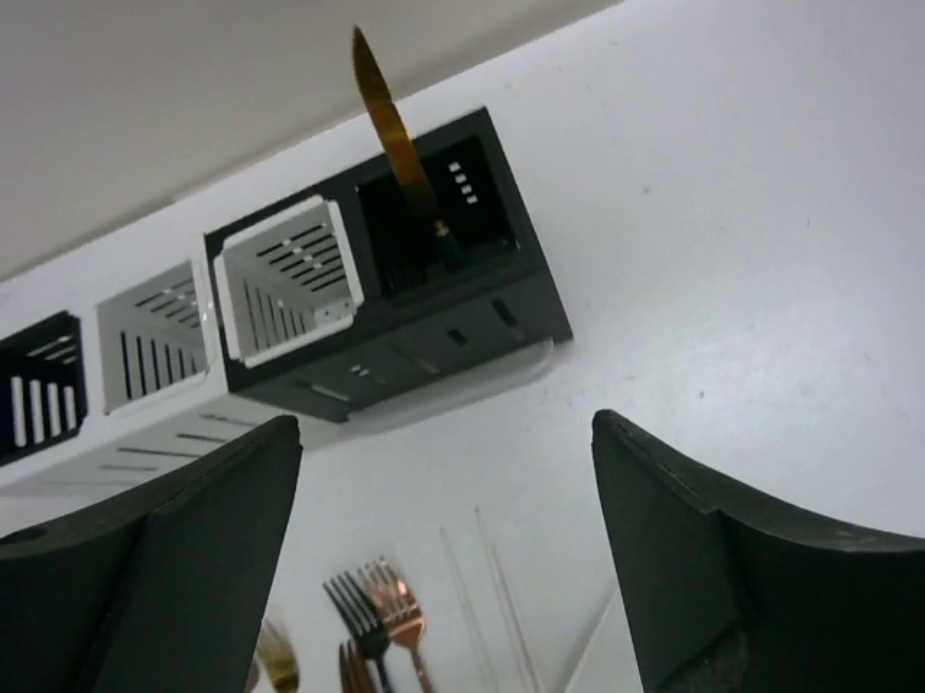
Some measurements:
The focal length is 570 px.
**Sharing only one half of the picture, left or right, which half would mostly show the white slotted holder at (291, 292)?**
left

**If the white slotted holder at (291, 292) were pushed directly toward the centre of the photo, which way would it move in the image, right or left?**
right

